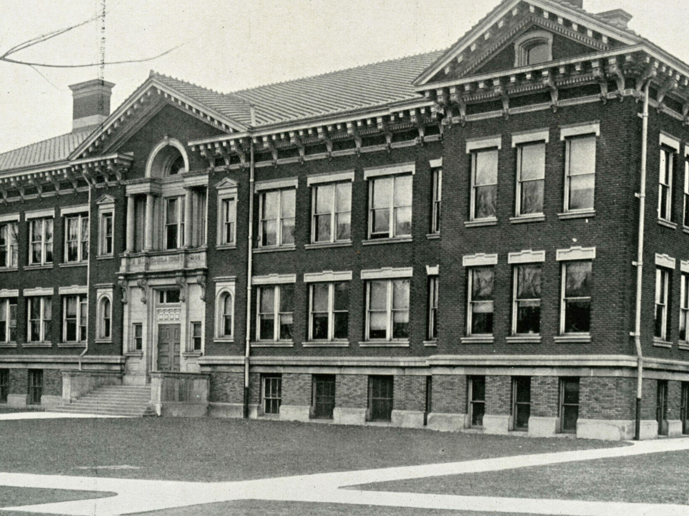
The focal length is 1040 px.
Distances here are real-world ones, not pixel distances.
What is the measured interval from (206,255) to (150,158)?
4710mm

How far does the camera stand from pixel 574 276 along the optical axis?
2800 centimetres

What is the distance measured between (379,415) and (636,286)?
9.81 metres

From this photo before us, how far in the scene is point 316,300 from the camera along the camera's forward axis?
116 ft

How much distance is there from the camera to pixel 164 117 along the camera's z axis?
3932 centimetres

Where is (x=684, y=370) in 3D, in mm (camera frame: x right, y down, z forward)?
(9665, 3198, 29604)

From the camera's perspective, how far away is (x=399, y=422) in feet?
104

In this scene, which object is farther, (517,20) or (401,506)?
(517,20)

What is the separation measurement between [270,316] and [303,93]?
8799 millimetres

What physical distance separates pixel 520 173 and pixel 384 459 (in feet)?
39.8

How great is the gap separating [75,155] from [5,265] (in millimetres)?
7731

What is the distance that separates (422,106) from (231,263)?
1010cm

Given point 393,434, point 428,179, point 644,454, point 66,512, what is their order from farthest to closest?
point 428,179 > point 393,434 > point 644,454 > point 66,512

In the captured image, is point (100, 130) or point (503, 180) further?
point (100, 130)

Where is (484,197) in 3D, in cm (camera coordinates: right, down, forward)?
(403, -176, 3004)

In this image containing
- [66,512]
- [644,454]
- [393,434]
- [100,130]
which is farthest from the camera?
[100,130]

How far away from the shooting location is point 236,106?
126ft

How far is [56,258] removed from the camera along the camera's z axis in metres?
43.9

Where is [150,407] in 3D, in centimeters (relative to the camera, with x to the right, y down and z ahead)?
(-652, 502, 3528)

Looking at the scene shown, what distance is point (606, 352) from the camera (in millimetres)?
26943

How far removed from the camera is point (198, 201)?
38.8 metres

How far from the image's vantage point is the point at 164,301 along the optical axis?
131 feet

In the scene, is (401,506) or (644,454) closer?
(401,506)
